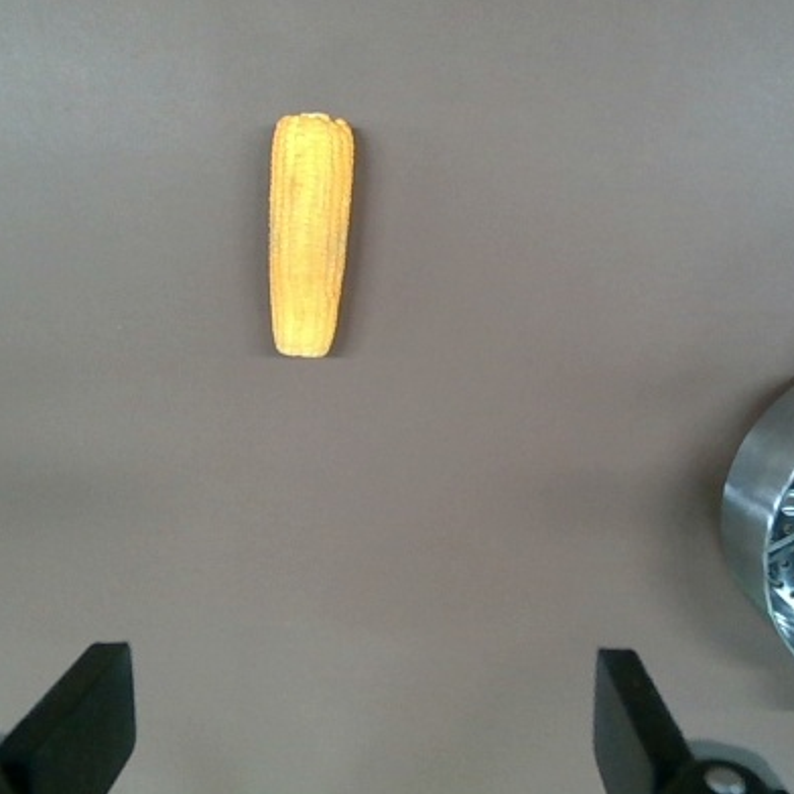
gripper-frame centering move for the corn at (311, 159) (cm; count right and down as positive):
[-5.4, -15.7]
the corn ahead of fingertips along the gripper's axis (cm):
33.8
